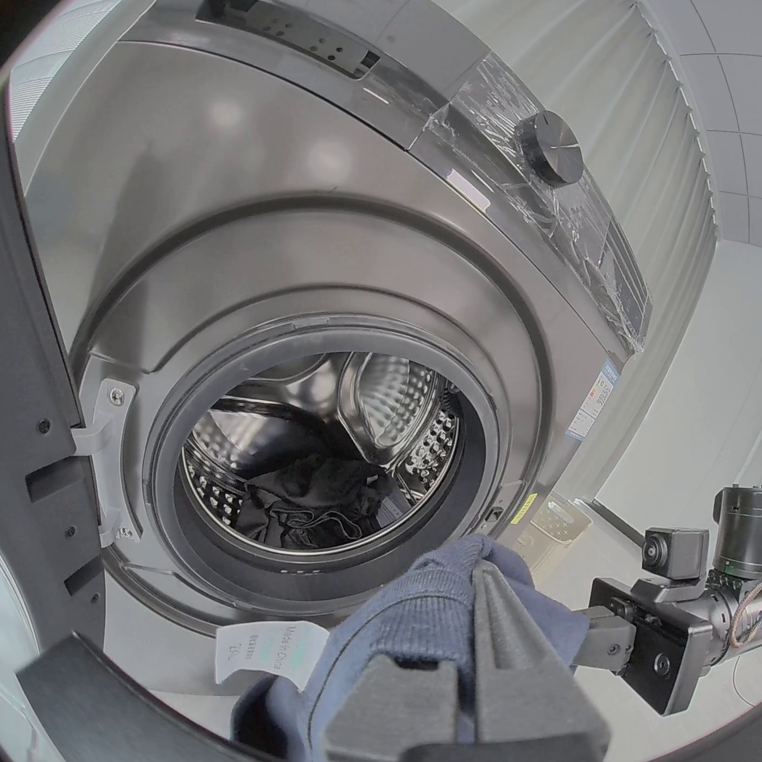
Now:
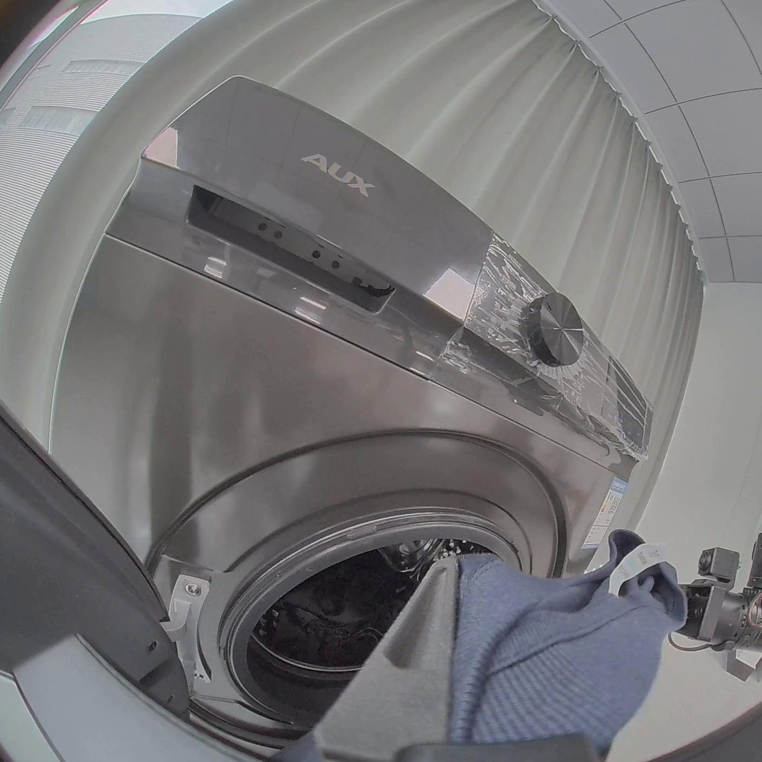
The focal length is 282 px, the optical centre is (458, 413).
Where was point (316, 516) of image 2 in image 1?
[261, 300]
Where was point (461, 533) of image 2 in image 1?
[430, 359]
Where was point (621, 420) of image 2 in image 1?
[619, 291]
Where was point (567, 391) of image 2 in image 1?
[563, 219]
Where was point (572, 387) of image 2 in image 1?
[569, 218]
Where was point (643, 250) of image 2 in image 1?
[660, 183]
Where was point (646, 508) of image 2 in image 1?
[626, 448]
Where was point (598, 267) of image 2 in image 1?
[610, 187]
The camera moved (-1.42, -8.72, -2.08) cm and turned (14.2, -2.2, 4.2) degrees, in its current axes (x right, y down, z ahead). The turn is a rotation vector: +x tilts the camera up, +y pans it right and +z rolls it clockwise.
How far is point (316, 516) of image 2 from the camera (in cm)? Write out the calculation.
In image 1: (261, 300)
Lens distortion: too large to triangulate
Depth by eye ≈ 16.4 cm
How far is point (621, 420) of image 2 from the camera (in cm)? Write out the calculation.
In image 1: (619, 291)
Lens distortion: too large to triangulate
Depth by eye ≈ 30.7 cm
